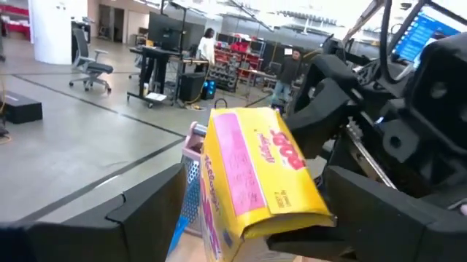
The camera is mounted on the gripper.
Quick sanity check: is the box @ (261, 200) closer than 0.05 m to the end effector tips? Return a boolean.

true

